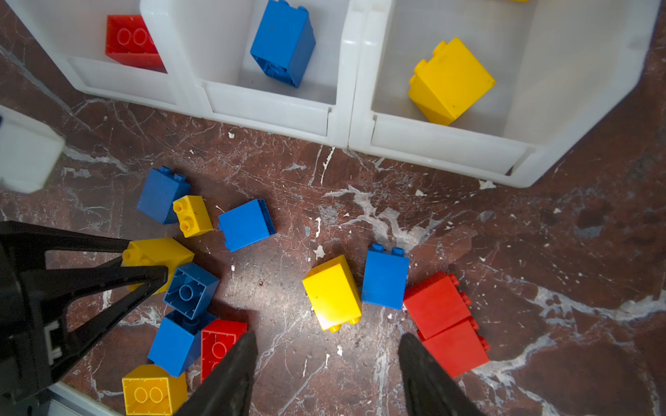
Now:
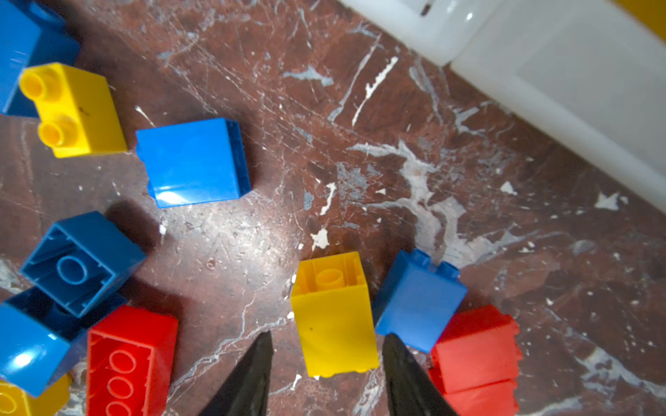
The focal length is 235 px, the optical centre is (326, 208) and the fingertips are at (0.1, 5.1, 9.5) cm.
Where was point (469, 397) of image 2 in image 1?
[443, 339]
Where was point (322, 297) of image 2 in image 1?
[317, 276]
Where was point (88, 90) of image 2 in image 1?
[196, 203]
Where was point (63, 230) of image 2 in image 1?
[181, 270]
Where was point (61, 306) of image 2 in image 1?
[184, 316]
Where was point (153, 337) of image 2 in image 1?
[234, 329]
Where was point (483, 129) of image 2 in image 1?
[392, 166]
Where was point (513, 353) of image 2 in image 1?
[459, 296]
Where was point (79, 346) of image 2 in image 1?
[197, 340]
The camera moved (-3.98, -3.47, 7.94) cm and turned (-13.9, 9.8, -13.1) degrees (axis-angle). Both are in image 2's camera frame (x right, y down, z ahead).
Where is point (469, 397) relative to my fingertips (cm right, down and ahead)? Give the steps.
Match in image 1: (443, 339)
Lens distortion: small
Without the rotation = (443, 339) rotated by (13.9, -9.8, 13.1) degrees = (366, 282)
Parallax in y = 282 − 397 = -115 px
Pixels from centre = 282 − 208 = 74 px
Depth = (focal length × move down − pixels from centre × move ahead) ÷ parallax = (235 × (-3.47) − 74 × 7.94) ÷ (-115) = (-815.45 − 587.56) ÷ (-115) = -1403.01 ÷ (-115) = 12.2 cm
Right of the camera ≈ 7.5 cm
Down from the camera ≈ 9.2 cm
From the fingertips = (right, down, depth) − fingertips = (7.5, 9.2, 12.2) − (0.1, 5.1, 9.5) = (7.4, 4.1, 2.7) cm
Between the fingers? no
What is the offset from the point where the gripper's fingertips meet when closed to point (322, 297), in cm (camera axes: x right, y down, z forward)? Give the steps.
Match in image 1: (317, 276)
Lens distortion: small
Without the rotation = (317, 276) rotated by (13.9, -9.8, 13.1) degrees = (269, 210)
Parallax in y = 210 − 297 = -87 px
Pixels from centre = 210 − 208 = 2 px
Depth = (focal length × move down − pixels from centre × move ahead) ÷ parallax = (235 × (-3.47) − 2 × 7.94) ÷ (-87) = (-815.45 − 15.88) ÷ (-87) = -831.33 ÷ (-87) = 9.6 cm
Right of the camera ≈ -0.2 cm
Down from the camera ≈ 3.4 cm
From the fingertips = (right, down, depth) − fingertips = (-0.2, 3.4, 9.6) − (0.1, 5.1, 9.5) = (-0.3, -1.7, 0.1) cm
Between the fingers? maybe
